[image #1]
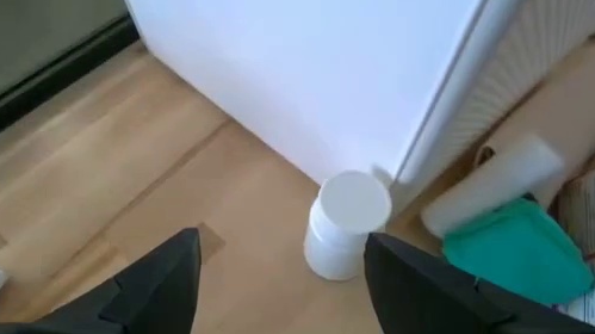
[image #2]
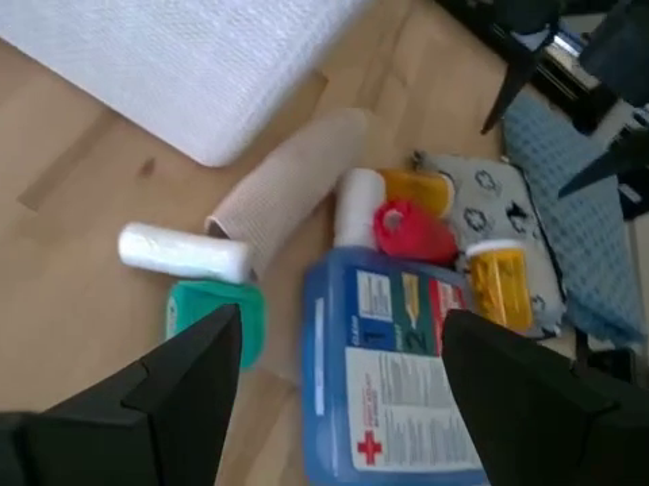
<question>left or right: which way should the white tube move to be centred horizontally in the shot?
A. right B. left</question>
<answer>A</answer>
